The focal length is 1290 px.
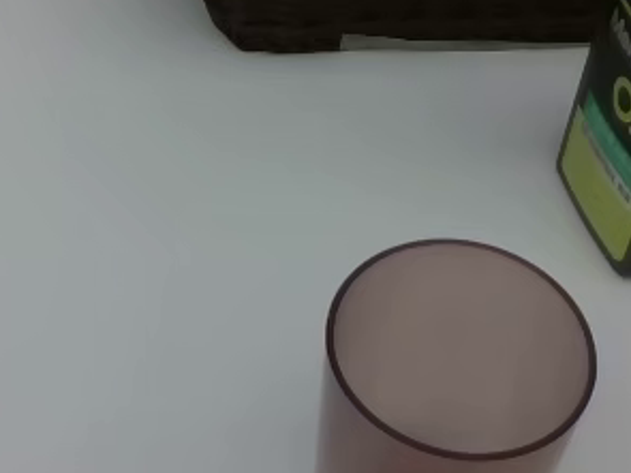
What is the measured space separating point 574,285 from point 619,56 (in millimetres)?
83

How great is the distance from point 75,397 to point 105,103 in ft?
0.46

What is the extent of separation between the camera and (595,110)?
465 millimetres

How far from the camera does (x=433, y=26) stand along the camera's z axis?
0.53 metres

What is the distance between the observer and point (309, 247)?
470 mm

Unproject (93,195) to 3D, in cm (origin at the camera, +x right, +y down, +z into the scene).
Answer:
(-8.3, -1.5, 47.8)

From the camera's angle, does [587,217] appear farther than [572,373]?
Yes

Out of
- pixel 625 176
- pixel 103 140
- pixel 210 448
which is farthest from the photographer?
pixel 103 140

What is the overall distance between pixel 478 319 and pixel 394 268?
3.3 cm

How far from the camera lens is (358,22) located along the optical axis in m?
0.52

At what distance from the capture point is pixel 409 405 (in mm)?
397

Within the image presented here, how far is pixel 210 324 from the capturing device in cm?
44.3

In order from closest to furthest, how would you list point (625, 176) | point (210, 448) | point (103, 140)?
point (210, 448)
point (625, 176)
point (103, 140)

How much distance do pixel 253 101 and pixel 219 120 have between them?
0.059ft

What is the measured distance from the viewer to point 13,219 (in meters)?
0.47

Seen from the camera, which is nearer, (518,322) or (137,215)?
(518,322)

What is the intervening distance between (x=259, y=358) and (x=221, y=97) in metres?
0.13

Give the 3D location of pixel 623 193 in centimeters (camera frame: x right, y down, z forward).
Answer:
(10.5, -1.5, 45.4)

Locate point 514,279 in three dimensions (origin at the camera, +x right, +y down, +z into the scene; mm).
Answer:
(53, 12, 355)

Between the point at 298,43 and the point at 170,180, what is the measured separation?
0.283ft

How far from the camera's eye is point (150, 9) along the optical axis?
55.0cm

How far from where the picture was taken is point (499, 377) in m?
0.38
